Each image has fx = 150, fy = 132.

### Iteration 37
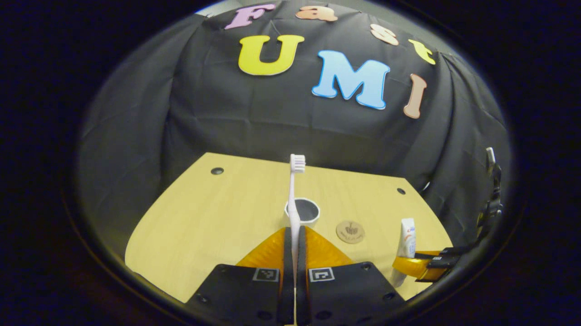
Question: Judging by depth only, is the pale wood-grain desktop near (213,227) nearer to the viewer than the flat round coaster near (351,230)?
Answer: Yes


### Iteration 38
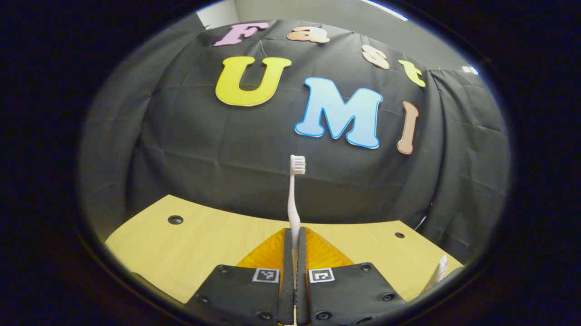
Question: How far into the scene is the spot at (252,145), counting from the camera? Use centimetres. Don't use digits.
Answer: Fifty-six centimetres

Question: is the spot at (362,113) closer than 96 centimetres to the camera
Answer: Yes

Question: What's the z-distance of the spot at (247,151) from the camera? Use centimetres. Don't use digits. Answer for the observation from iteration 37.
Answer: Seventy-nine centimetres

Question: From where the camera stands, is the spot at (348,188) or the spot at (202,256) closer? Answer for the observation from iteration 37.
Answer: The spot at (202,256)

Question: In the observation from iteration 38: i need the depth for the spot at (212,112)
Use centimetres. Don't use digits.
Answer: Fifty-two centimetres

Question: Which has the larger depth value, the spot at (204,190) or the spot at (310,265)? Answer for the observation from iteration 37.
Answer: The spot at (204,190)

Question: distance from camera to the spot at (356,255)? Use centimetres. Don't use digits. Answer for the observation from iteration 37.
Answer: Twenty-eight centimetres

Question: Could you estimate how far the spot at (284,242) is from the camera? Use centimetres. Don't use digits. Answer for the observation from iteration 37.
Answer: Eleven centimetres

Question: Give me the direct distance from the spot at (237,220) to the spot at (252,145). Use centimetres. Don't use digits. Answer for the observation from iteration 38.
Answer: Thirty-three centimetres

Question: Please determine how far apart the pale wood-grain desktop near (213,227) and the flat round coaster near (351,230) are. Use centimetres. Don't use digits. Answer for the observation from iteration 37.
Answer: Thirty-eight centimetres

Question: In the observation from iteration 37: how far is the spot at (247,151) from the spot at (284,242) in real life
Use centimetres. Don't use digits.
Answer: Seventy-five centimetres

